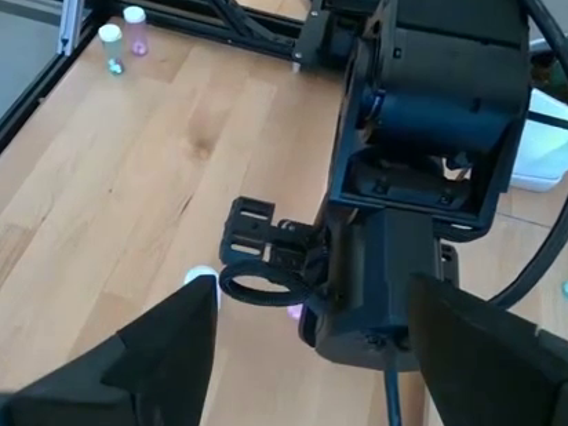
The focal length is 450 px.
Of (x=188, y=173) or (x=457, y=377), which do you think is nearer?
(x=457, y=377)

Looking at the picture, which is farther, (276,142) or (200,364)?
(276,142)

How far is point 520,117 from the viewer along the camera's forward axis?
0.613ft

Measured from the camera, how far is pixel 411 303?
0.11 metres

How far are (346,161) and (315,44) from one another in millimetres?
494

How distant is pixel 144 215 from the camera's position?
1.633ft

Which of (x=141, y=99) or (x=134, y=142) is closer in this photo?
(x=134, y=142)

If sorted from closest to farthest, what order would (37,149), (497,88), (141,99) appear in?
(497,88)
(37,149)
(141,99)

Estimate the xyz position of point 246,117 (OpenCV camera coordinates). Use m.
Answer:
(-0.051, -0.127, 0.596)

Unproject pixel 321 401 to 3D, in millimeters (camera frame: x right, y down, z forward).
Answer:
(35, 175, 413)

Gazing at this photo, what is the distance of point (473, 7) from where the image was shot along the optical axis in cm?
19.1

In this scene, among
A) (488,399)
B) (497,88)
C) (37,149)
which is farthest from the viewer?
(37,149)

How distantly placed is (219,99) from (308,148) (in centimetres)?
14.1

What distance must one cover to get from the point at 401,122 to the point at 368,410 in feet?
1.03

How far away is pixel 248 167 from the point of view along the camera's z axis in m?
0.55

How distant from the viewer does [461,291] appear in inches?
3.59

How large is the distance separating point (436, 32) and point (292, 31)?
54.5cm

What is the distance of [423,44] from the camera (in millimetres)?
182

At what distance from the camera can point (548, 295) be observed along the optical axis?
450 millimetres

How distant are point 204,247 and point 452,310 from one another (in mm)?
418

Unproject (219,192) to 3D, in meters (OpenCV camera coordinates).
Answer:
(-0.076, -0.025, 0.527)

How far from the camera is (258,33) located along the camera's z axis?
0.65 m

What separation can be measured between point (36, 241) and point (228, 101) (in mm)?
298
